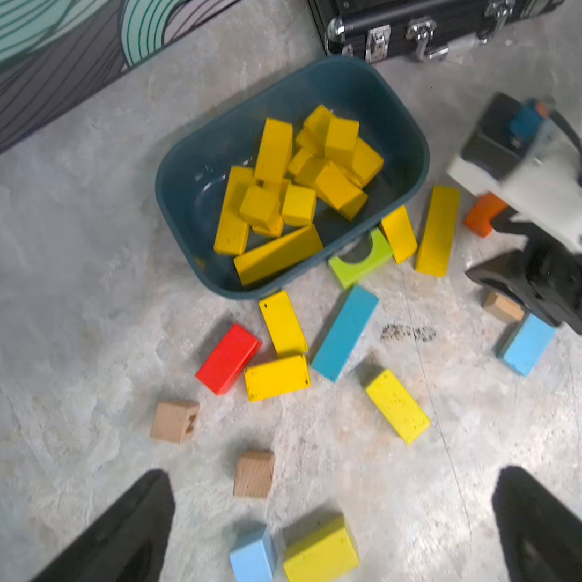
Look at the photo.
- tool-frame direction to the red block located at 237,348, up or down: Down.
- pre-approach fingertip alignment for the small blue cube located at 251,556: 6.8 centimeters to the left and 24.2 centimeters down.
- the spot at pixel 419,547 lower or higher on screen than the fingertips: Lower.
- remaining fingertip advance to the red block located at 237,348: 20.6 centimeters.
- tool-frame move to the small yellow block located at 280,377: 4.8 centimeters to the left, 14.1 centimeters down and 19.1 centimeters forward.
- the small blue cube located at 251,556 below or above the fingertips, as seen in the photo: Below.
